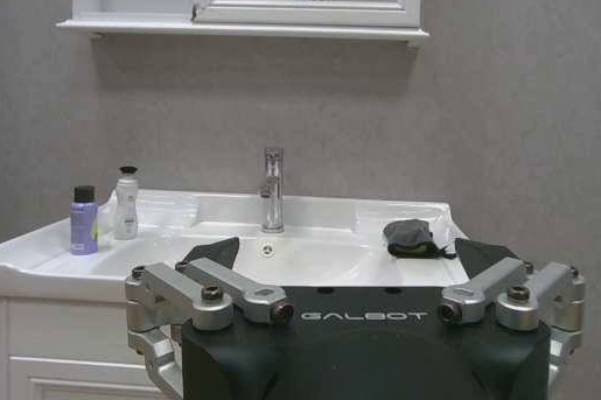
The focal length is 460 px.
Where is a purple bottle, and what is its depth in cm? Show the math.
Location: (83, 220)
Edge pixels: (84, 186), (84, 254)
Size in pixels = 254 - 186 = 68 px
True size ≈ 12.7 cm
Distance from the camera = focal length · true size / size in pixels = 460 · 12.7 / 68 = 85.9 cm
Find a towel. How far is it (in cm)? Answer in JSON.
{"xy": [412, 238], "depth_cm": 88.2}
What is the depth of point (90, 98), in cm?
110.6
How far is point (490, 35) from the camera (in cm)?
104.9
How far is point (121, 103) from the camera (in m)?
1.102
